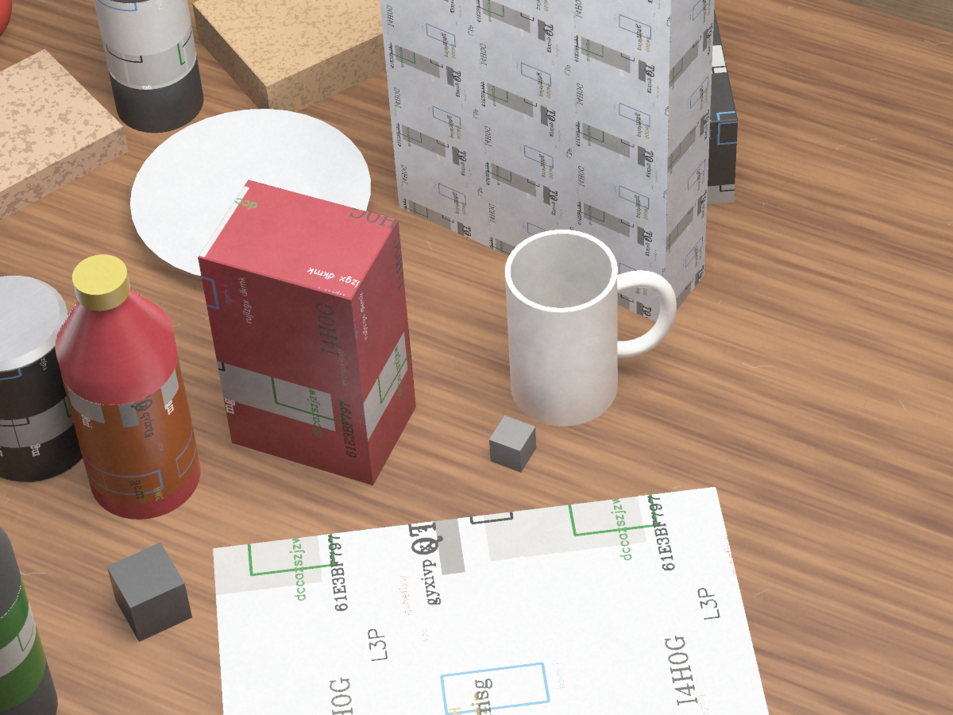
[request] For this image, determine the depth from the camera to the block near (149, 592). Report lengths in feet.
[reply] I'd estimate 4.6 feet.
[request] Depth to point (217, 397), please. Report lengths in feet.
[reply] I'd estimate 5.1 feet.
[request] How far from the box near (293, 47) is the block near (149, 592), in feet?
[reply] approx 1.5 feet
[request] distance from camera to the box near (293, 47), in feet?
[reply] The depth is 5.6 feet.
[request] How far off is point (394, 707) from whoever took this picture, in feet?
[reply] 4.6 feet from the camera.
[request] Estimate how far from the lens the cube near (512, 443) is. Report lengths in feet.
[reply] I'd say 4.9 feet.
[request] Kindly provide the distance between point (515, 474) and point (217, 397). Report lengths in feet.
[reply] ~0.6 feet
